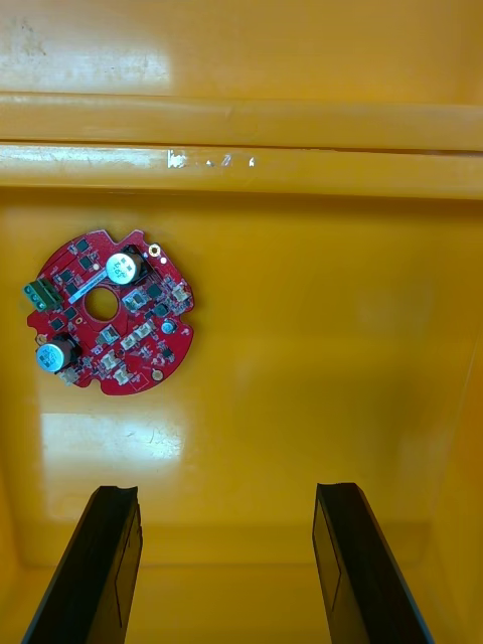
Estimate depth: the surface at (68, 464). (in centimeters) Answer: 26.0 centimeters
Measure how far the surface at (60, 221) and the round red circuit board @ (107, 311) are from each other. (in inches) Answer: 2.1 inches
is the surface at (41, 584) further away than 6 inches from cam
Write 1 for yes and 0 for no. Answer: 1
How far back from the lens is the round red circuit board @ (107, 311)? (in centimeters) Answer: 21.7 centimeters
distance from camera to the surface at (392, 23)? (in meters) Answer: 0.183 meters
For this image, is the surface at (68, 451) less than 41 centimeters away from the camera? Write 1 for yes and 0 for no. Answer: 1
